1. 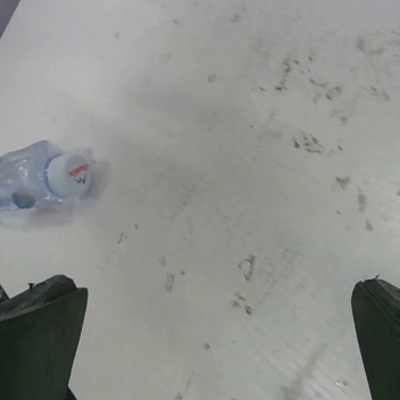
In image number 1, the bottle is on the left.
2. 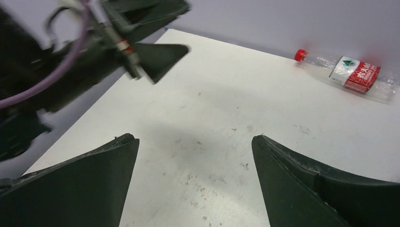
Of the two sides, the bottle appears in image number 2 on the right.
